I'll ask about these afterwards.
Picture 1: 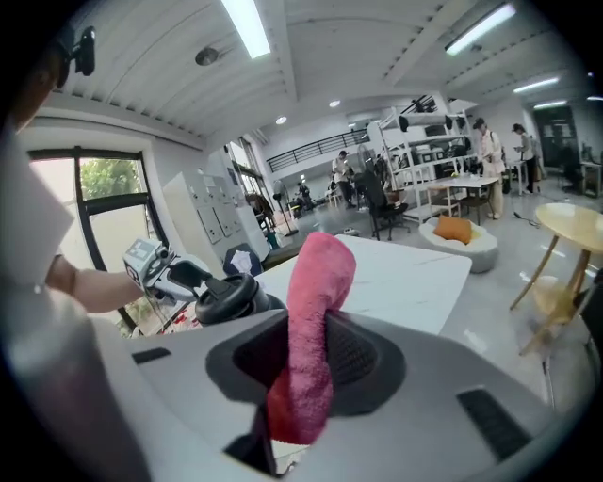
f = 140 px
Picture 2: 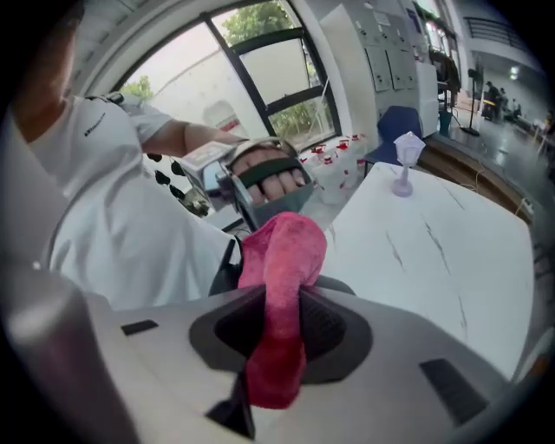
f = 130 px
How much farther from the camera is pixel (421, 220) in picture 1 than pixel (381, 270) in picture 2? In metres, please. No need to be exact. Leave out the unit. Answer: 1.7
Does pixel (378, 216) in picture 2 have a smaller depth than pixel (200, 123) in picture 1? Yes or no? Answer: Yes
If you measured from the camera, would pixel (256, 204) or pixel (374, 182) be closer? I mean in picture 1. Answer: pixel (374, 182)
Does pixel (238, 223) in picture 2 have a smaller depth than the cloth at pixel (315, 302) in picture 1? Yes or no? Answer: No
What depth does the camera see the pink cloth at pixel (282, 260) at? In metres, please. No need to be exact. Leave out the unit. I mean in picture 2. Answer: 0.1
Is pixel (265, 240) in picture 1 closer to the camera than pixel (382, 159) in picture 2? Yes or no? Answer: No
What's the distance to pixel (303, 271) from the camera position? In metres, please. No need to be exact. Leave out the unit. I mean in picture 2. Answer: 0.1
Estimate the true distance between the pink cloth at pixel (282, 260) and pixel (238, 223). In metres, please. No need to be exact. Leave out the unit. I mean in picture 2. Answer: 2.1
